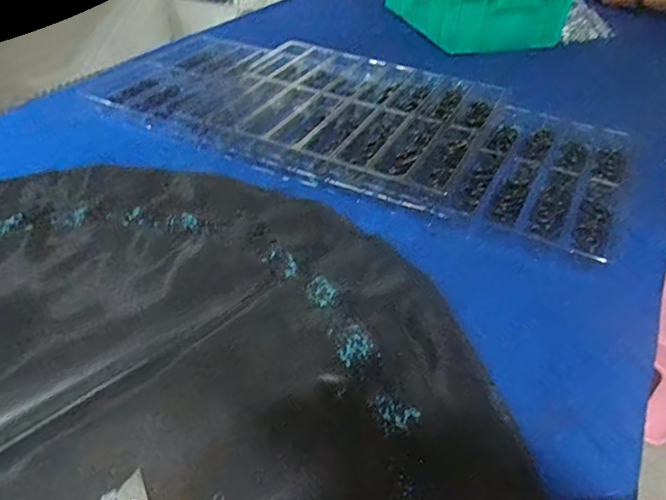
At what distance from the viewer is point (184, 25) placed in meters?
2.136

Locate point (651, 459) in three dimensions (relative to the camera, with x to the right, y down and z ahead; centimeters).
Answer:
(78.3, 51.7, 120.4)

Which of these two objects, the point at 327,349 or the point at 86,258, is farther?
the point at 86,258

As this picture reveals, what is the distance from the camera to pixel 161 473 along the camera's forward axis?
388 mm

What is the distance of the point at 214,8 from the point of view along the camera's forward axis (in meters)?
2.148

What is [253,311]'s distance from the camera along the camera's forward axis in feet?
1.645

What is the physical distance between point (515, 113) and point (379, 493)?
66.4 cm

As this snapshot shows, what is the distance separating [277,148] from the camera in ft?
2.208

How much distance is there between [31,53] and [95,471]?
203.1 centimetres

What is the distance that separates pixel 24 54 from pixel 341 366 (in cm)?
204.7

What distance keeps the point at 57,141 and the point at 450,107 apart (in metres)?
0.702

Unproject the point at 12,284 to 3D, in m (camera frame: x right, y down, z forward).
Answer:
(-0.362, 0.039, 0.553)

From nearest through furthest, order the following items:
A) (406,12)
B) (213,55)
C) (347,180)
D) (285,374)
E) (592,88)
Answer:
1. (285,374)
2. (347,180)
3. (213,55)
4. (592,88)
5. (406,12)

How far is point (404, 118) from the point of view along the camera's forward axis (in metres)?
0.712

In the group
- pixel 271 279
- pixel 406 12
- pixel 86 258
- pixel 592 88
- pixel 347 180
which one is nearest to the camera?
pixel 271 279

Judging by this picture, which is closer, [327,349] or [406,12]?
[327,349]

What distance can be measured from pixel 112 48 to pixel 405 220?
75.76 inches

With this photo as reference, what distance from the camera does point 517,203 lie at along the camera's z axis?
0.651 meters

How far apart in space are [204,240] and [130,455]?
26.7 cm

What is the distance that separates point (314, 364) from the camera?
45.8cm

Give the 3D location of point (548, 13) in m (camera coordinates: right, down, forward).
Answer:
(0.472, -0.519, 1.071)

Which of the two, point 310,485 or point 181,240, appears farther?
point 181,240

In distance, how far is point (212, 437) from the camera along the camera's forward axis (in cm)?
41.4
